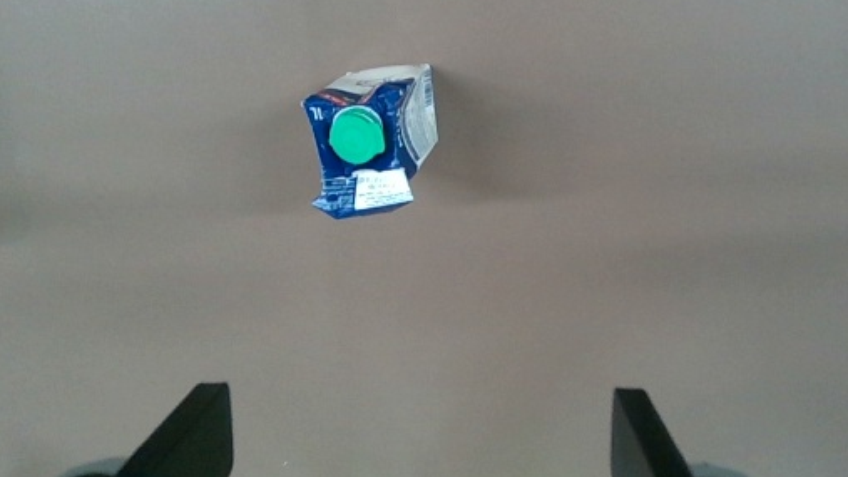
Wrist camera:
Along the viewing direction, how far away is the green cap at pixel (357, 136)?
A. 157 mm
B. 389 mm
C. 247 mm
B
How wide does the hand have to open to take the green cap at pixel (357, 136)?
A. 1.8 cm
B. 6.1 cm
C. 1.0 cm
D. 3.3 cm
D
